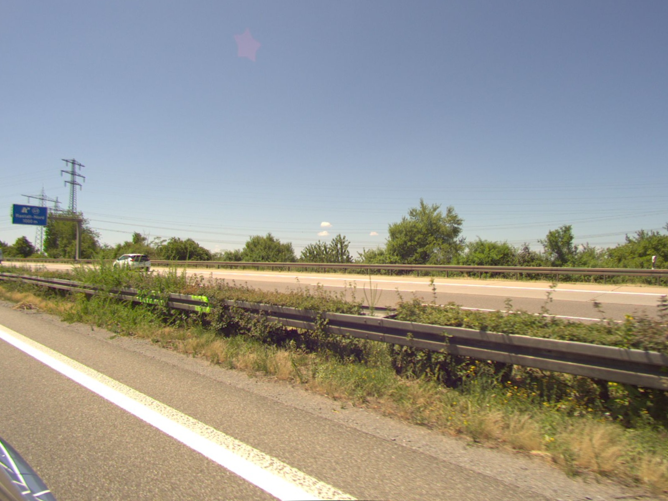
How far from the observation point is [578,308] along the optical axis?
1126cm

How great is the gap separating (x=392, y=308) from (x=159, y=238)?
5714 centimetres

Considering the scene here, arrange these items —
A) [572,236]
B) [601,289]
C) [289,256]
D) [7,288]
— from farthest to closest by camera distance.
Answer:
[289,256] > [572,236] > [7,288] > [601,289]

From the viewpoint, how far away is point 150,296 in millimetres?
9337

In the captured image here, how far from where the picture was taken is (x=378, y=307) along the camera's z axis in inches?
468

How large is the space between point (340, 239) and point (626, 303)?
76.1 ft

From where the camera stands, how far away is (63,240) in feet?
254

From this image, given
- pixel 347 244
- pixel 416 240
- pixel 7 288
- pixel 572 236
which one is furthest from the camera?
pixel 347 244

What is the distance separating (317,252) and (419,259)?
9.44 meters

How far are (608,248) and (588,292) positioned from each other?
971 inches

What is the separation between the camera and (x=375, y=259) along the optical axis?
32.0 m

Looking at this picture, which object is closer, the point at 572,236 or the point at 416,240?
the point at 572,236

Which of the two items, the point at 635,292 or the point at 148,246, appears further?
the point at 148,246

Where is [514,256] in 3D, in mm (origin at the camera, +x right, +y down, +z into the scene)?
(11074, 369, 25298)

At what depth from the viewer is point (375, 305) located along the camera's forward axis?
39.9ft

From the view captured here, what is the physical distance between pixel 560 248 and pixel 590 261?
166 cm

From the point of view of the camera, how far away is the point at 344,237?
33.8m

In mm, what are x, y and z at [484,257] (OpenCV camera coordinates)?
(9321, 434, 25539)

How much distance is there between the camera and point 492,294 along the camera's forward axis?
14.9m

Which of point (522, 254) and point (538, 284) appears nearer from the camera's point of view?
point (538, 284)

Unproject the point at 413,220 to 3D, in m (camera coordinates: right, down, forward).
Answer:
(6.27, -2.29, 32.38)

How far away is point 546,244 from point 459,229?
6730mm

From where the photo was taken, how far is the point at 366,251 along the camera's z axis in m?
33.2
